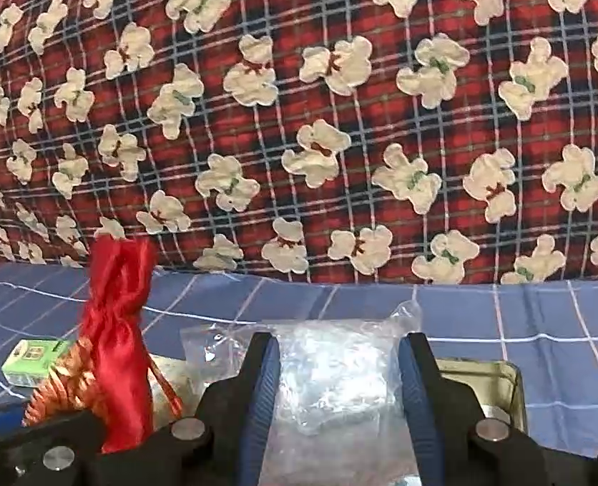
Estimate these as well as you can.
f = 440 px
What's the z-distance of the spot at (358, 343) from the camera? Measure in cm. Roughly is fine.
13
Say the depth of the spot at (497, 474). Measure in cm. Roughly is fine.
6
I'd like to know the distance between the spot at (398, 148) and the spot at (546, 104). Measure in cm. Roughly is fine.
16
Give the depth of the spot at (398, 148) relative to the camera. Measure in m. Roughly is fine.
0.44
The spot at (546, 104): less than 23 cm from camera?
no
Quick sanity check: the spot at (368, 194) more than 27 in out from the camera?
no
